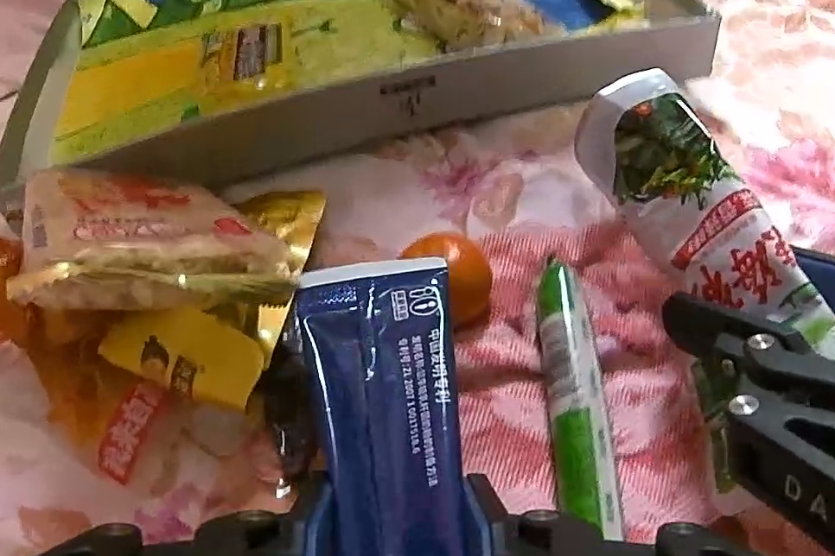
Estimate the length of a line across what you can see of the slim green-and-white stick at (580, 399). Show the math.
Real span ~ 1.8 cm
Edges: (548, 404), (604, 396)
Apparent span = sqrt((604 - 548)**2 + (404 - 396)**2) = 57 px
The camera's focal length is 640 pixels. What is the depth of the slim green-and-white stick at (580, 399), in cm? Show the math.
Distance from the camera = focal length * real span / apparent span = 640 * 1.8 / 57 = 20.2 cm
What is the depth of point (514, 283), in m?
0.225
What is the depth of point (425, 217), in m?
0.248
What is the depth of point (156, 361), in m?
0.192
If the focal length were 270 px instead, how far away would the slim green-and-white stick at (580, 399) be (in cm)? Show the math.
Distance from the camera = focal length * real span / apparent span = 270 * 1.8 / 57 = 8.5 cm
